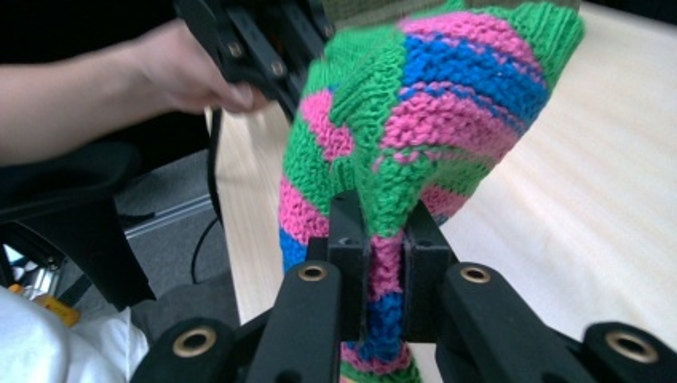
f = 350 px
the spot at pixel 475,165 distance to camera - 0.09 m.
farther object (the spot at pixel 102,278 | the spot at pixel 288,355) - The spot at pixel 102,278.
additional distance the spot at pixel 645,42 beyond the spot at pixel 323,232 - 0.32 m.
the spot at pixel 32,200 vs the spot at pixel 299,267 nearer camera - The spot at pixel 299,267.
